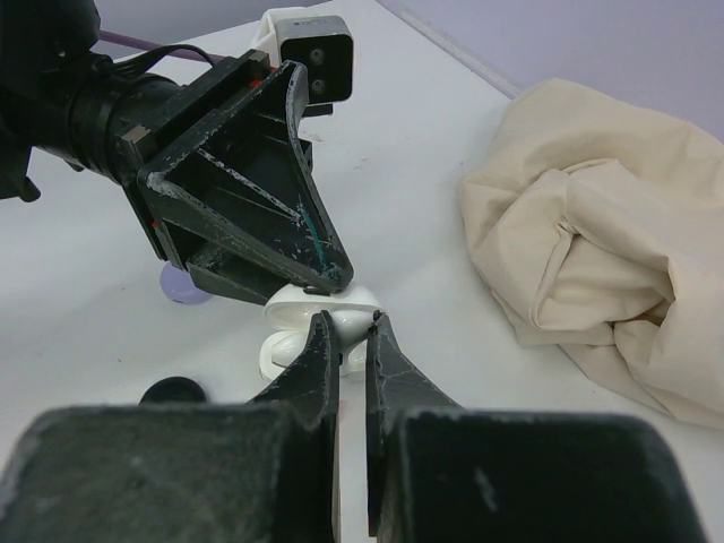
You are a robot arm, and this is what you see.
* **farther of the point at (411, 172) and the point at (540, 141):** the point at (411, 172)
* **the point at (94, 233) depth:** 0.416 m
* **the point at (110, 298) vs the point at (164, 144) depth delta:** 0.210 m
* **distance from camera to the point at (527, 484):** 0.031 m
